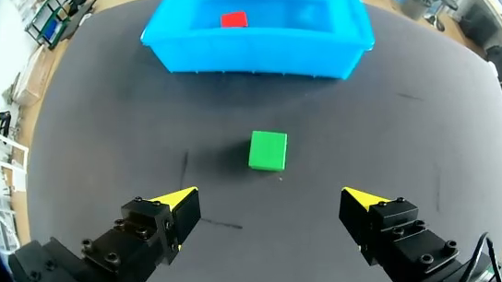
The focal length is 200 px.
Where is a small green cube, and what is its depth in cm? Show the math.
Location: (267, 144)
Opposite edges: (266, 170), (269, 131)
Apparent size = sqrt((269 - 266)^2 + (170 - 131)^2) = 39 px
Physical size: about 3.2 cm
Distance from the camera = focal length * physical size / apparent size = 200 * 3.2 / 39 = 16.4 cm
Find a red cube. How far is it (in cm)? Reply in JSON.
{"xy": [236, 18], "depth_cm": 20.2}
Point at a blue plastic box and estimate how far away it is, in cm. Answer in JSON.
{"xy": [315, 40], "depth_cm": 15.1}
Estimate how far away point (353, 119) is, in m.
0.200
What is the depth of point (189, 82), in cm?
21.1
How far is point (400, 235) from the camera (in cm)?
5.5
